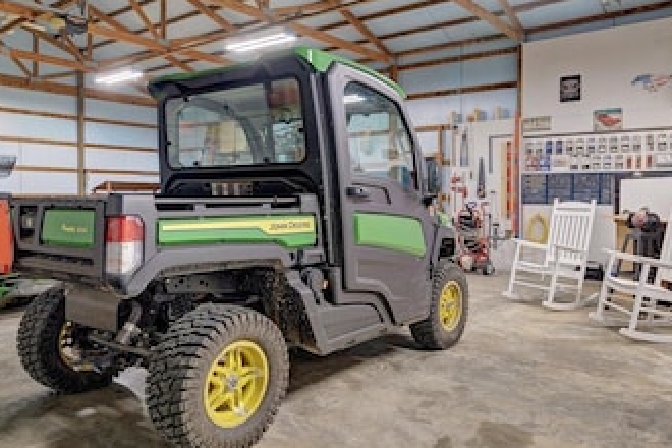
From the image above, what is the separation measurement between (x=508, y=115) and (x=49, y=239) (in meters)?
8.66

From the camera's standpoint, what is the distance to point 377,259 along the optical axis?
121 inches

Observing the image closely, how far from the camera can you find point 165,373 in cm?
213

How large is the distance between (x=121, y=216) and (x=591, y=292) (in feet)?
20.4

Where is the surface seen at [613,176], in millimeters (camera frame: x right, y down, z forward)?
(4283, -753, 7777)

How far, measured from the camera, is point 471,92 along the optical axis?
9.92 meters

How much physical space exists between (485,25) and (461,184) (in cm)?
294

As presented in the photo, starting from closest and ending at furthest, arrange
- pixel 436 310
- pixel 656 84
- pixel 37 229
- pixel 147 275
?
pixel 147 275 → pixel 37 229 → pixel 436 310 → pixel 656 84

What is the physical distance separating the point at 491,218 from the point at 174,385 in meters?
7.95

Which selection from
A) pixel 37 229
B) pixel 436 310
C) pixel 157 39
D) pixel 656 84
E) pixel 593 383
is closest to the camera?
pixel 37 229

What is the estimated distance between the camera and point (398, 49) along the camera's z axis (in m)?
10.6

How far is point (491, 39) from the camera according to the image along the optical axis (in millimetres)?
9510

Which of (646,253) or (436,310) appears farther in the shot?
(646,253)

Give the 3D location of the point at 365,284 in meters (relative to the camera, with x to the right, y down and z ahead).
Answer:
(0.17, 0.34, 2.97)

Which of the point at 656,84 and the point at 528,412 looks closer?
the point at 528,412

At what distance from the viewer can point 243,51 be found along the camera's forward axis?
31.4 ft

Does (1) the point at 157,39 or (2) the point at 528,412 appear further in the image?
(1) the point at 157,39

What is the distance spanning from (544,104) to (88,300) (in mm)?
8050

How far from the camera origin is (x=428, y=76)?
34.7ft

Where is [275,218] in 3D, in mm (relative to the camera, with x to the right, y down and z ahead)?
(-290, -31, 2500)

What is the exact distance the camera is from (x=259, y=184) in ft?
9.89

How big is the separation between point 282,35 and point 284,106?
5853 millimetres

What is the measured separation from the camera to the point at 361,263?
2.95 meters
